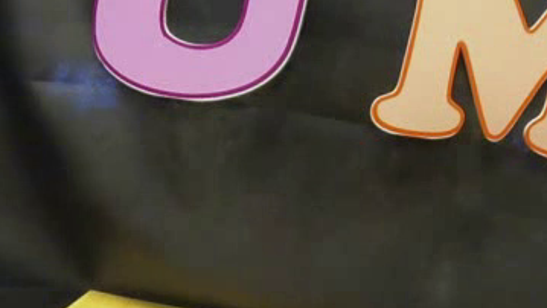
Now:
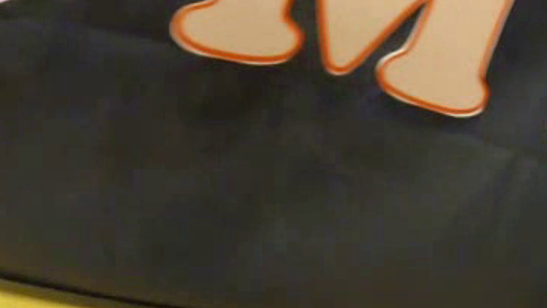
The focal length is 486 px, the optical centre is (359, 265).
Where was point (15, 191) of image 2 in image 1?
[245, 243]
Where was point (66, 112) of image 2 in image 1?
[288, 180]
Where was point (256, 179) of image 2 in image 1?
[443, 227]
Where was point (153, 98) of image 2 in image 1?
[358, 167]
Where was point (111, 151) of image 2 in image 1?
[327, 210]
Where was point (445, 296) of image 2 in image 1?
out of view
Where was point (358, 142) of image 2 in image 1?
[519, 192]
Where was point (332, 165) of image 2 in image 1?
[501, 212]
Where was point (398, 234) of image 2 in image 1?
out of view
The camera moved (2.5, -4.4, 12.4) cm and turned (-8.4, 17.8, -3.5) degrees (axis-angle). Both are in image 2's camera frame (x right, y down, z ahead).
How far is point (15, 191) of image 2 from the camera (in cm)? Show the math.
In image 1: (245, 243)
Lens distortion: too large to triangulate
Estimated depth ≈ 38.2 cm
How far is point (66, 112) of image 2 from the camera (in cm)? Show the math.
In image 1: (288, 180)
Lens distortion: too large to triangulate
Estimated depth ≈ 36.0 cm
